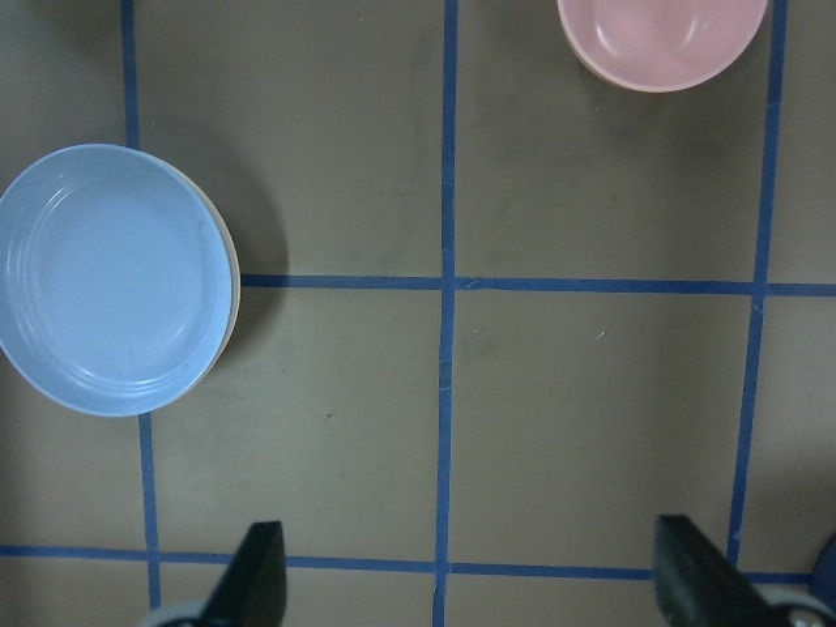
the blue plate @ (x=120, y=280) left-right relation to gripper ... left
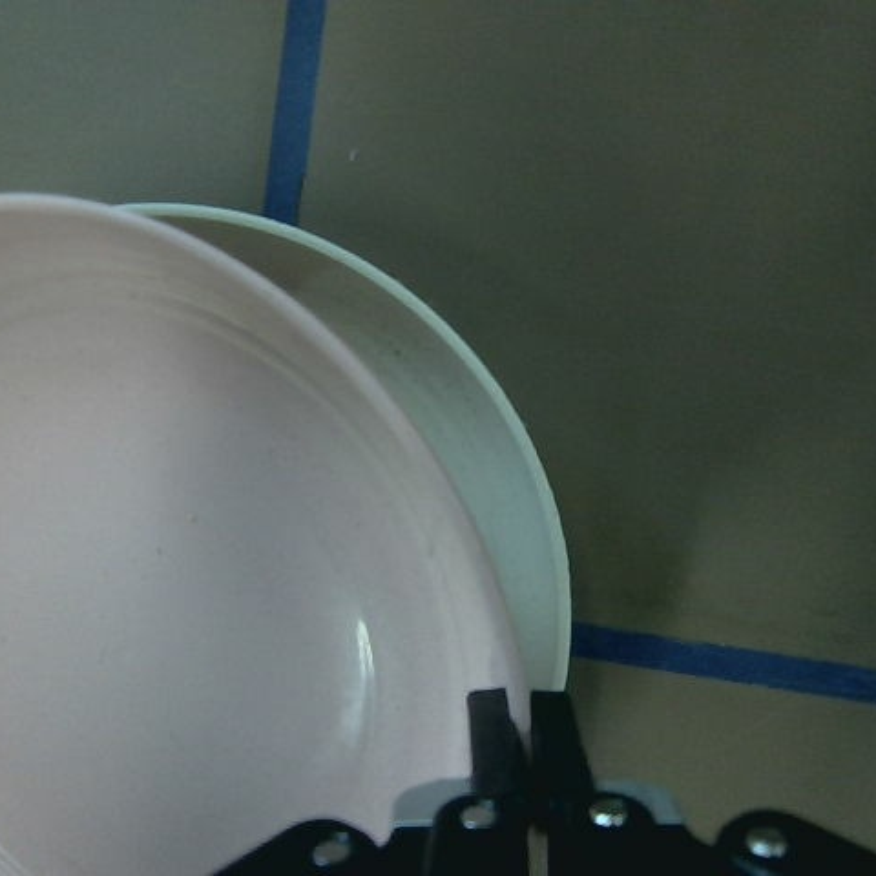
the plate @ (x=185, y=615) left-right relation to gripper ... left
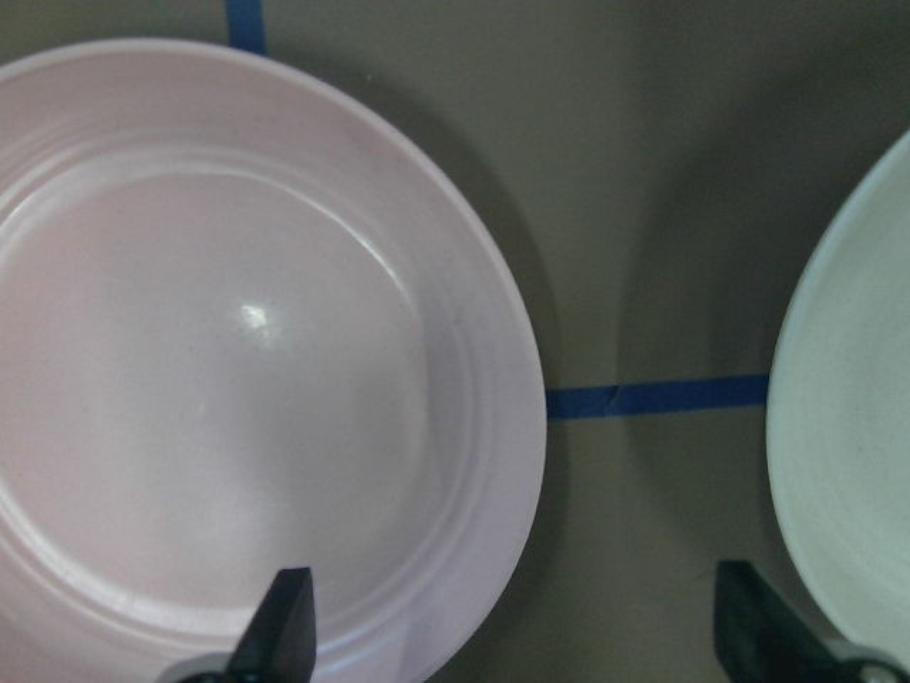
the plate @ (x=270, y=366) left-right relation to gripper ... left
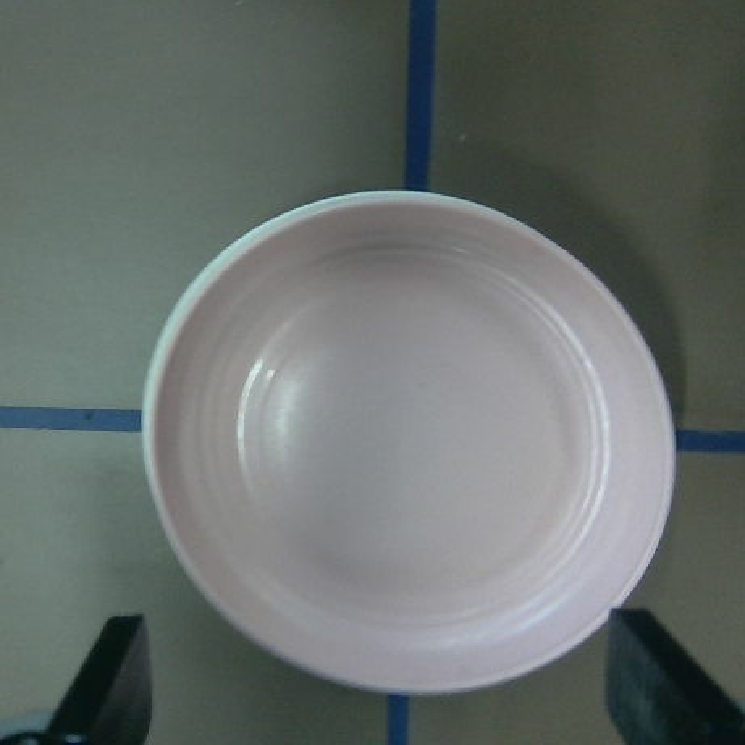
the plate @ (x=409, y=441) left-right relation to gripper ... right
